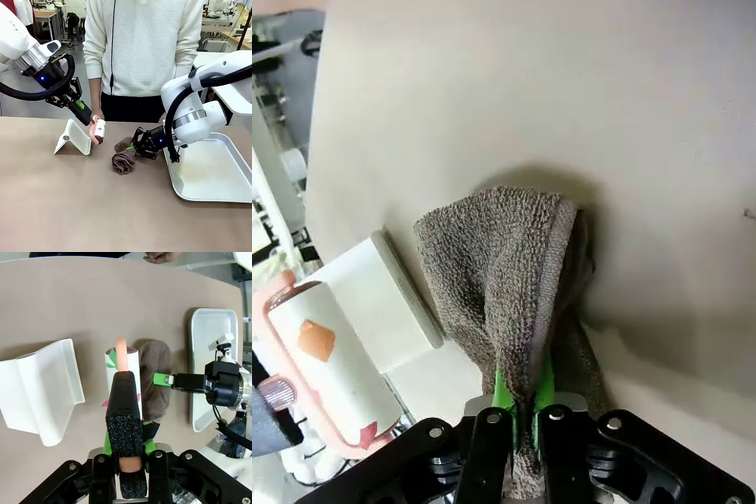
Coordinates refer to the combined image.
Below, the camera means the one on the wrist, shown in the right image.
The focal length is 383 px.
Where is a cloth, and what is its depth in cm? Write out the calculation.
Location: (506, 272)
Endpoints: (492, 187), (531, 399)
Apparent size = √((531 − 492)² + (399 − 187)²) = 216 px
Real size ≈ 7.1 cm
Distance from the camera = focal length × real size / apparent size = 383 × 7.1 / 216 = 12.6 cm
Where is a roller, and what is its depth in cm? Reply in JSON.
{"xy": [322, 350], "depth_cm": 21.6}
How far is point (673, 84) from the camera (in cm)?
7.1
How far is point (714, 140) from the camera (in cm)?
6.9
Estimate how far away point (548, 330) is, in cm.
11.2
